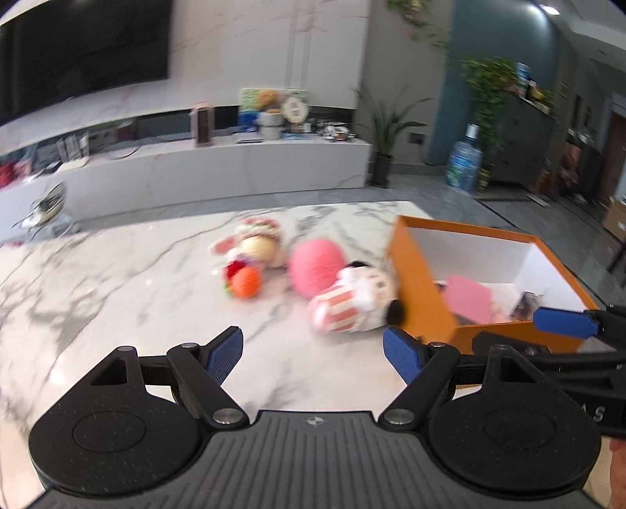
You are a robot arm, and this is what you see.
Looking through the camera, the marble table located at (117, 282) is about 382 mm away.
From the lens, the spot at pixel (157, 417) is about 54 mm away.
Seen from the camera, the striped-shirt doll located at (352, 300) lies at a depth of 329 mm.
The distance from the camera to the spot at pixel (162, 172) is 1303 mm.
The distance from the camera to the spot at pixel (77, 178) is 1096 mm.
The depth of the spot at pixel (169, 261) is 438 mm.
The camera sees the spot at pixel (375, 86) at a depth of 1715 mm.
The depth of the spot at pixel (522, 144) is 2095 mm.
